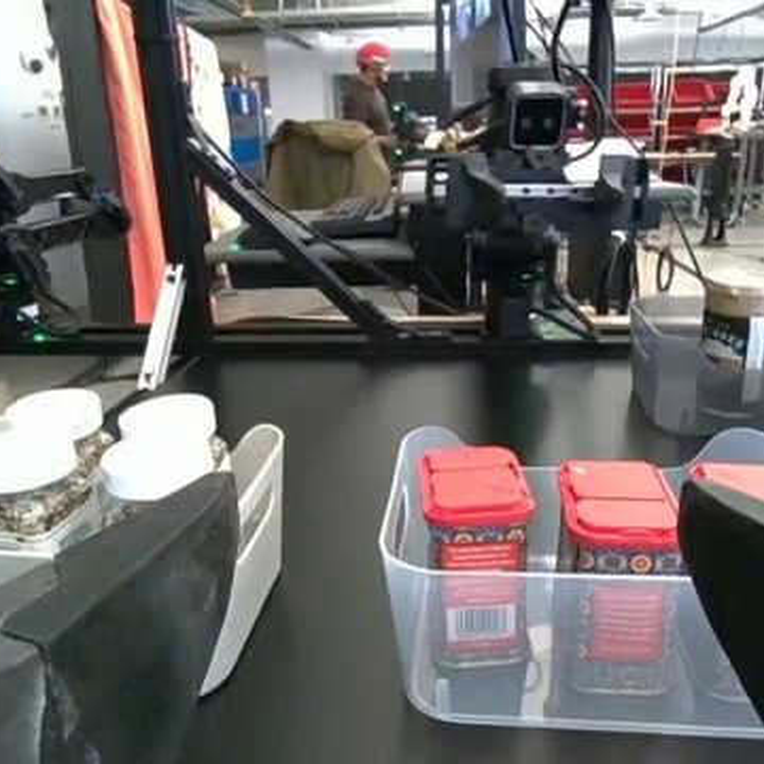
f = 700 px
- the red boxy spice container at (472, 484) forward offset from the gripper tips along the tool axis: 16.8 cm
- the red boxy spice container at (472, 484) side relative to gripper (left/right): Right
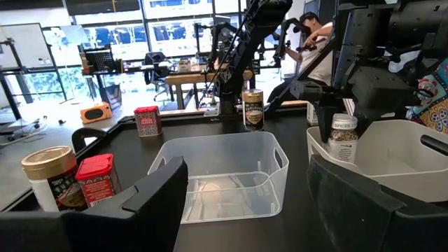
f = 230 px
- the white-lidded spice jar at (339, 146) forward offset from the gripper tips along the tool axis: 23.1 cm
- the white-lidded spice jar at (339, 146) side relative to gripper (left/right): Right
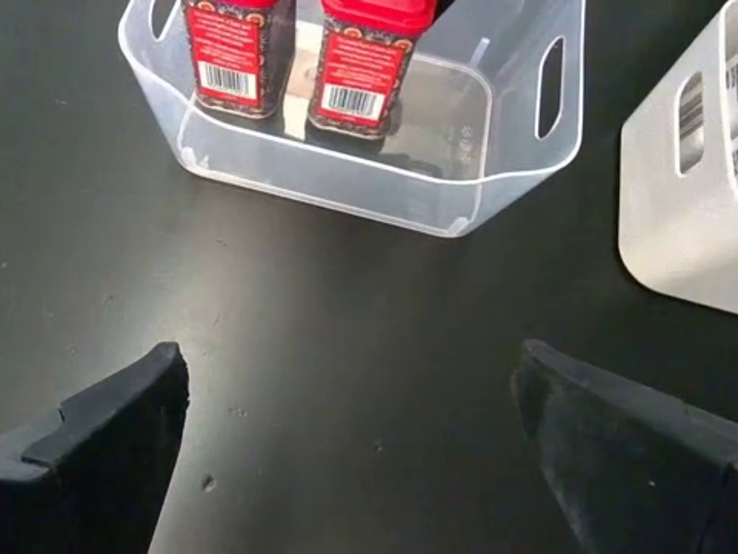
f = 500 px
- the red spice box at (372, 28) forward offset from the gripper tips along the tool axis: 13.7 cm
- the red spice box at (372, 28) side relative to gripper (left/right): Right
